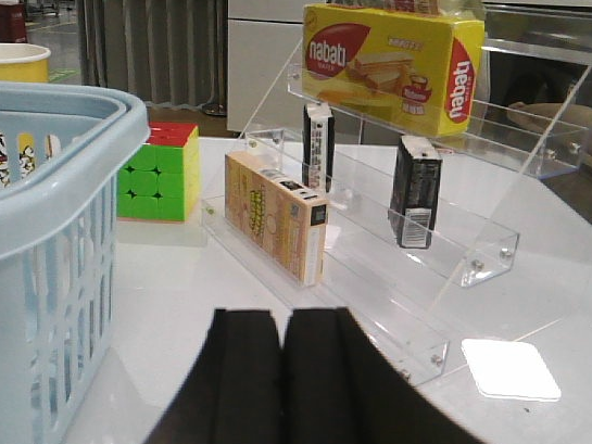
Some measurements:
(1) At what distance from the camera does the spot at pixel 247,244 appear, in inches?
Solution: 22 inches.
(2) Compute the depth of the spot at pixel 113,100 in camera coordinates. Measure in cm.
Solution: Estimated at 35 centimeters.
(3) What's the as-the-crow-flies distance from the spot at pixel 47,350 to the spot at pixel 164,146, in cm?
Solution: Around 34 centimeters, point to point.
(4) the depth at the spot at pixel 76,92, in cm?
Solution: About 36 centimeters from the camera.
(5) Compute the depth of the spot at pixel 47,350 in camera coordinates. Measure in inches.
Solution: It's about 11 inches away.
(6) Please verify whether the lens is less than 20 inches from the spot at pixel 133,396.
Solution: yes
